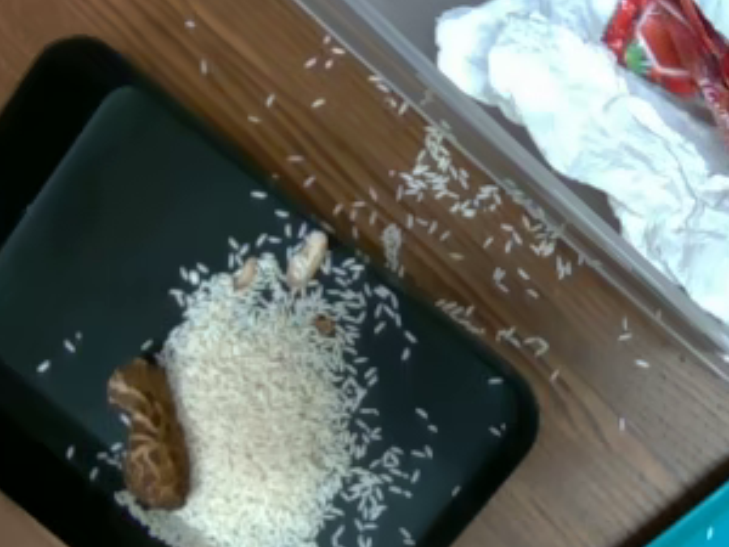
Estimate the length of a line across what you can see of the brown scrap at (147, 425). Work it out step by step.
True size ≈ 6.9 cm
Edges: (134, 362), (164, 507)
Apparent size = √((164 − 134)² + (507 − 362)²) = 148 px
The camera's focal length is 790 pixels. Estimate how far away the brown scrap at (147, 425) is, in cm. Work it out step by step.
Distance from the camera = focal length × true size / apparent size = 790 × 6.9 / 148 = 36.8 cm
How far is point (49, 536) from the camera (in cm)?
38.9
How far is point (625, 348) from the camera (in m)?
0.36
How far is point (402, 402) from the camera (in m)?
0.37
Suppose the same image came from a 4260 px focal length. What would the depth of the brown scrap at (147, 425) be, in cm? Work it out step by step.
Distance from the camera = focal length × true size / apparent size = 4260 × 6.9 / 148 = 198.6 cm
